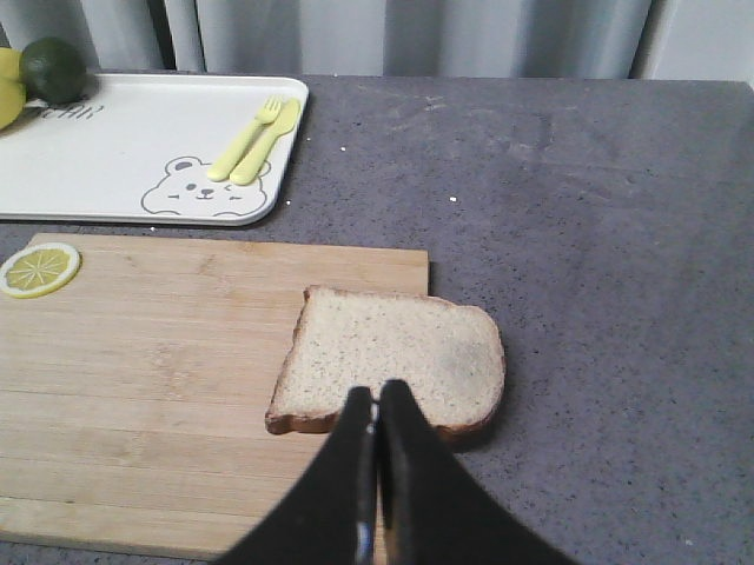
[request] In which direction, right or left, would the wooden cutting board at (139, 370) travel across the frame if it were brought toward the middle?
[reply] right
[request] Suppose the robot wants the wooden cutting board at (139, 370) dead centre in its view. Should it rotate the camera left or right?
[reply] left
